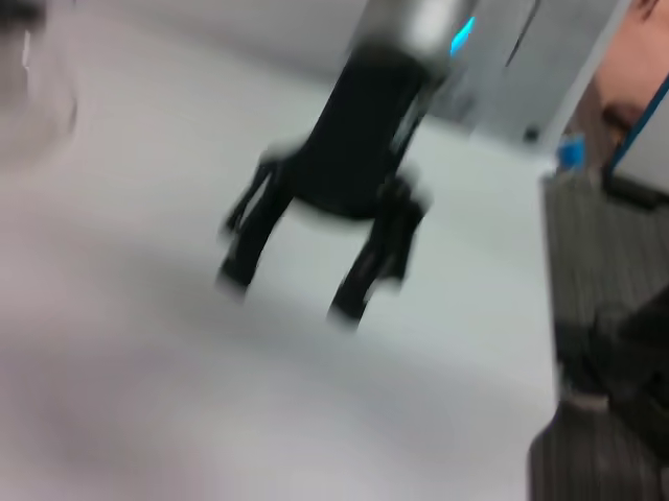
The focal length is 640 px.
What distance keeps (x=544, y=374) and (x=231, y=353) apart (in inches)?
9.26

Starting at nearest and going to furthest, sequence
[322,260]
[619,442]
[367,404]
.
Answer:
[367,404]
[322,260]
[619,442]

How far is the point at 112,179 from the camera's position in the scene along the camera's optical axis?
0.509 meters

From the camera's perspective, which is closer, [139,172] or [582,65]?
[139,172]

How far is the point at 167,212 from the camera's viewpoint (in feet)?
1.630

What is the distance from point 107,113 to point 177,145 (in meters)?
0.071

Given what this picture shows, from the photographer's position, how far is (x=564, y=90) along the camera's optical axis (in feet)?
2.635

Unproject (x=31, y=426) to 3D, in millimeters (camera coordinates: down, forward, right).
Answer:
(90, 339, -155)

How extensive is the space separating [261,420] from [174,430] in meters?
0.052

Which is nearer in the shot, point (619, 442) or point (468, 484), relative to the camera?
point (468, 484)

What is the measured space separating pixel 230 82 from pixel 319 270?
0.940ft

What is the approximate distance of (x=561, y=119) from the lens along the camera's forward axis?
827 millimetres

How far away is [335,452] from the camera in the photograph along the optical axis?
1.245 feet

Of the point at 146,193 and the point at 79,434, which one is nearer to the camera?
the point at 79,434

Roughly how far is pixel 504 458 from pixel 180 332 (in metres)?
0.223

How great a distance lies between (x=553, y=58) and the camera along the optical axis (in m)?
0.783

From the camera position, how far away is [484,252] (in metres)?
0.578

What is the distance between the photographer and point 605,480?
997 millimetres

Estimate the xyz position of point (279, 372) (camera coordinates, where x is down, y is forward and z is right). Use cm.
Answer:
(7.6, 41.2, -3.1)

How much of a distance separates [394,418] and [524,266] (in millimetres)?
234

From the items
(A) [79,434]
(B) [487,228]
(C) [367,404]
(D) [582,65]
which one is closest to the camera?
(A) [79,434]

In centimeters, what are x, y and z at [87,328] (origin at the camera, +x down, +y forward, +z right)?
(4.5, 39.5, -14.8)

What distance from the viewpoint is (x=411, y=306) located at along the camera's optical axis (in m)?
0.495
